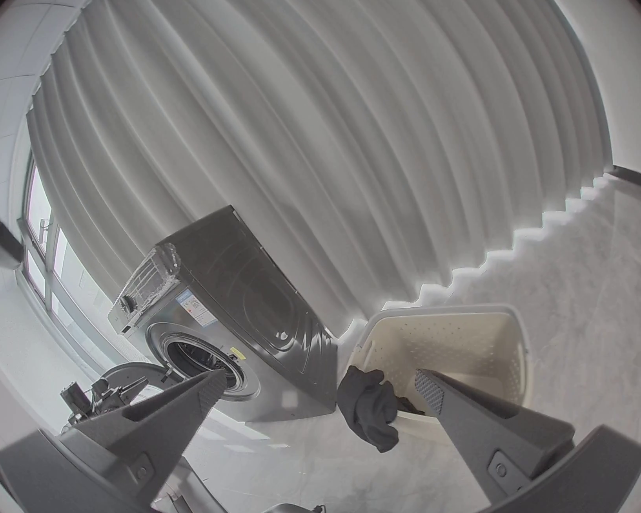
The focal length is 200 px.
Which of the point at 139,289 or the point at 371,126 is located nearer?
the point at 139,289

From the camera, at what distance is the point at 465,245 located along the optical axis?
0.801 m

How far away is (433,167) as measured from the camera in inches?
27.22

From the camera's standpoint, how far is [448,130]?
0.610 metres

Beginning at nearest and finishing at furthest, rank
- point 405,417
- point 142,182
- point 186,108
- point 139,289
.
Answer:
1. point 405,417
2. point 139,289
3. point 186,108
4. point 142,182

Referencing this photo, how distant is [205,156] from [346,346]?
1.040 meters

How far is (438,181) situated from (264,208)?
2.289ft

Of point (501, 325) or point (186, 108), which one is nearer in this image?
point (501, 325)

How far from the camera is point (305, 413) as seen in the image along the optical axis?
67.4 cm

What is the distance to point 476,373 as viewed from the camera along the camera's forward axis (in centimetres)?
48.4

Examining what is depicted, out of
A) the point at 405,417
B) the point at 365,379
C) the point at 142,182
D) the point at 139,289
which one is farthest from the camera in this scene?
the point at 142,182

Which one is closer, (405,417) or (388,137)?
(405,417)

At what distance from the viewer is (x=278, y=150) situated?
0.693 metres

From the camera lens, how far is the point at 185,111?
60.8 centimetres

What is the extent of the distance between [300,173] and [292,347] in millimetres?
633

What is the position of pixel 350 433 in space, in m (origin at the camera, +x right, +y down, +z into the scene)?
(0.109, 0.629, 0.567)

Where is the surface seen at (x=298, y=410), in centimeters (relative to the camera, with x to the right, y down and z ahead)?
(-8.7, 59.3, 66.1)

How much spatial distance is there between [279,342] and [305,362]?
0.145m

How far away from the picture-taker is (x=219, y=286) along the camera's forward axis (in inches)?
20.21

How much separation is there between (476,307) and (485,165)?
2.100ft

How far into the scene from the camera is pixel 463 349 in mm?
460

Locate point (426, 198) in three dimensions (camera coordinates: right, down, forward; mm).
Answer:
(401, -225, 713)

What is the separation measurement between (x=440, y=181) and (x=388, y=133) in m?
0.282
